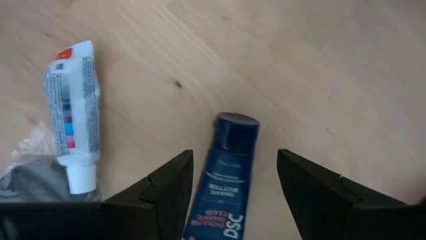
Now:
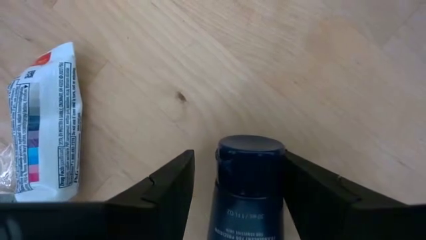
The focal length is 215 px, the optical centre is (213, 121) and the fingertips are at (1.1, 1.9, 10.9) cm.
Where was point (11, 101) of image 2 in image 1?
[47, 88]
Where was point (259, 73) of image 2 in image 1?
[236, 68]
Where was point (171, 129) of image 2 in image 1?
[170, 108]
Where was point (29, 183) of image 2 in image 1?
[68, 149]
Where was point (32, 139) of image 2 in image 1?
[66, 116]
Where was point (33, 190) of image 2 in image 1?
[71, 154]
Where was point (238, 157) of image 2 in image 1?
[230, 127]
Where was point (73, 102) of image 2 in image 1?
[93, 88]
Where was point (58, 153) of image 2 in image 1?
[86, 127]
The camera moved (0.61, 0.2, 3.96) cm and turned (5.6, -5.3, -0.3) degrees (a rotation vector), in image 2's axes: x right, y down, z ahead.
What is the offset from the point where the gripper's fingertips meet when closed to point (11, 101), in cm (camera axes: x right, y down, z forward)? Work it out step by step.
In image 1: (47, 88)
Lens distortion: small
With the camera's turn undone = (47, 88) rotated by (-5.6, 5.3, 0.3) degrees = (78, 110)
Disparity in x = 78 - 11 = 67 px
Pixels from centre = 78 - 213 = -135 px
Depth = (focal length × move right - pixels from centre × move ahead) / disparity = (215 × 0.61 - (-135) × 3.96) / 67 = (131.15 - (-534.6)) / 67 = 665.75 / 67 = 9.9 cm
Right of the camera ≈ -9.5 cm
Down from the camera ≈ -0.9 cm
From the fingertips = (right, down, depth) - fingertips = (-9.5, -0.9, 9.9) - (1.1, 1.9, 10.9) = (-10.6, -2.8, -1.0) cm
Would closing now pinch that exact spot? no
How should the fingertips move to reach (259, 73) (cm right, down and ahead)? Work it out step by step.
In image 1: (236, 68)
Lens distortion: small
With the camera's turn undone = (236, 68) rotated by (-5.6, 5.3, 0.3) degrees = (256, 89)
Disparity in y = 89 - 73 = 16 px
Pixels from centre = 89 - 121 = -32 px
Depth = (focal length × move down - pixels from centre × move ahead) / disparity = (215 × 0.2 - (-32) × 3.96) / 16 = (43 - (-126.72)) / 16 = 169.72 / 16 = 10.6 cm
Right of the camera = (x - centre x) × depth / focal length = (259 - 213) × 10.6 / 215 = 2.3 cm
Down from the camera = (y - centre y) × depth / focal length = (73 - 121) × 10.6 / 215 = -2.4 cm
From the fingertips = (right, down, depth) - fingertips = (2.3, -2.4, 10.6) - (1.1, 1.9, 10.9) = (1.2, -4.3, -0.3) cm
Would closing now pinch that exact spot? no
